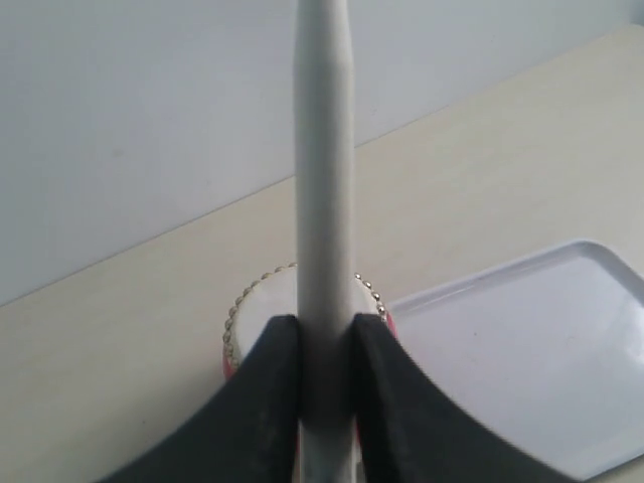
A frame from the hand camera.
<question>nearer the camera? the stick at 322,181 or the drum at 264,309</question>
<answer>The stick</answer>
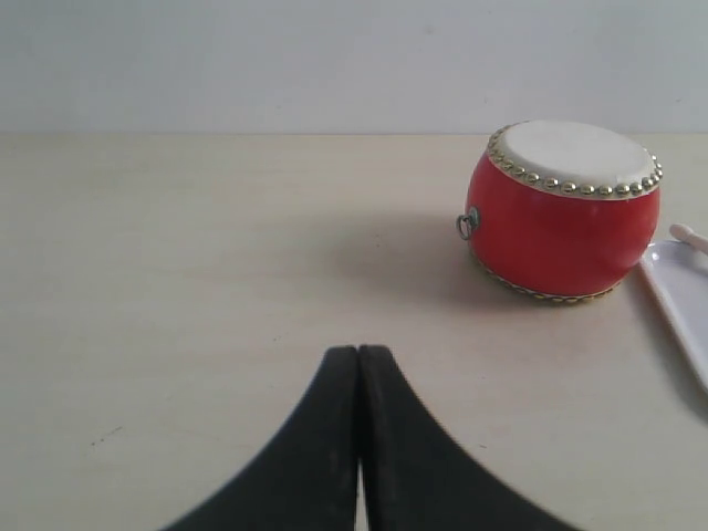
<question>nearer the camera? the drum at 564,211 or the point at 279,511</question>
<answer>The point at 279,511</answer>
